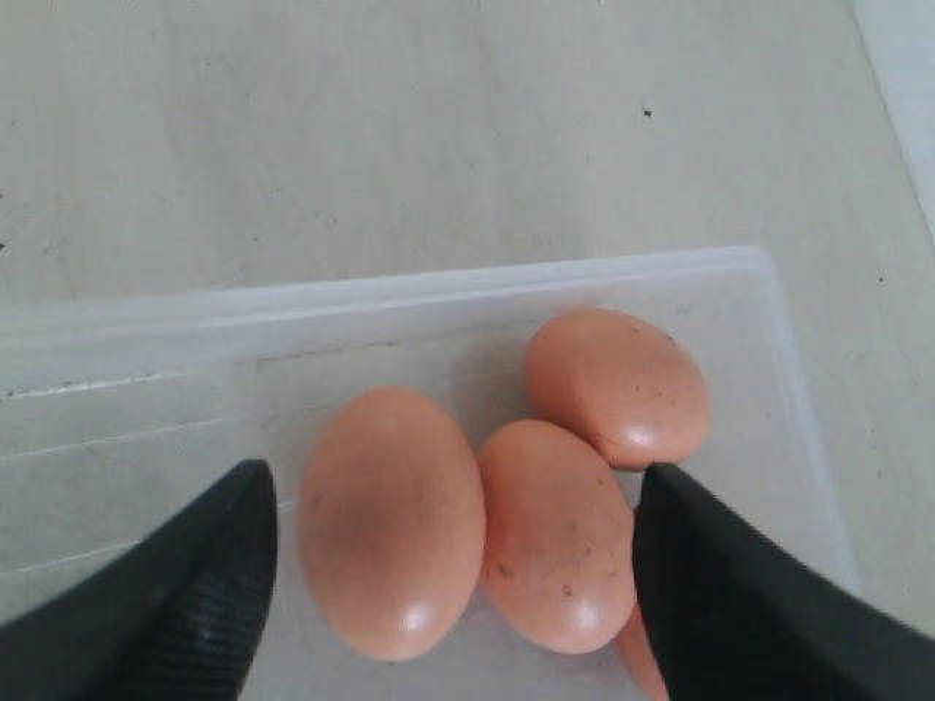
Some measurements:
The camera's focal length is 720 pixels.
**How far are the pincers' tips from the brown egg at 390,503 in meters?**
0.029 m.

